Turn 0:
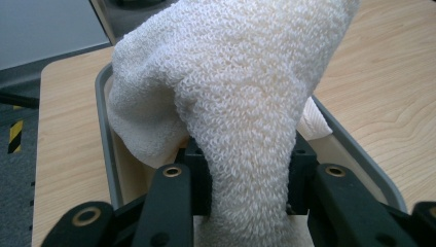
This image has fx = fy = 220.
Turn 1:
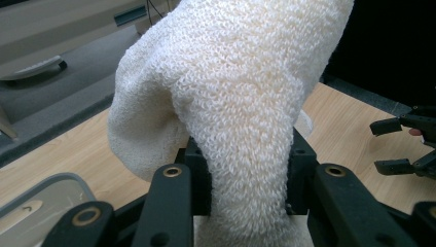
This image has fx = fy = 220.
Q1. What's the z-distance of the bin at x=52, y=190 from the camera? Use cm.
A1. 29.6

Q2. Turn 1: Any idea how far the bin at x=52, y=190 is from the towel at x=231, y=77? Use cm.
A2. 33.2

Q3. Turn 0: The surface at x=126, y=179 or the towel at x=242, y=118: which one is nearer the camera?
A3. towel at x=242, y=118

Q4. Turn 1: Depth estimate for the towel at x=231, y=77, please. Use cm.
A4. 7.7

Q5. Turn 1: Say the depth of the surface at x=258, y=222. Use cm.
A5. 7.3

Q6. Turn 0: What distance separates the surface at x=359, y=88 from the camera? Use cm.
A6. 34.2

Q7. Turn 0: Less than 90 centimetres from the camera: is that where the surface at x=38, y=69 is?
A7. no

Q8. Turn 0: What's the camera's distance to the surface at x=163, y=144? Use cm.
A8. 13.5

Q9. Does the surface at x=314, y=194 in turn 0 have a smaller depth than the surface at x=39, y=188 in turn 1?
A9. yes

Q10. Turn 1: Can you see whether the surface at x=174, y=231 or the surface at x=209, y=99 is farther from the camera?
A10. surface at x=209, y=99

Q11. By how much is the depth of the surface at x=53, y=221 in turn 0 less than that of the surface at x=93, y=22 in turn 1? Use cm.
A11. 98.5

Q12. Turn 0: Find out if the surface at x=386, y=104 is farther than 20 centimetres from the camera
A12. yes

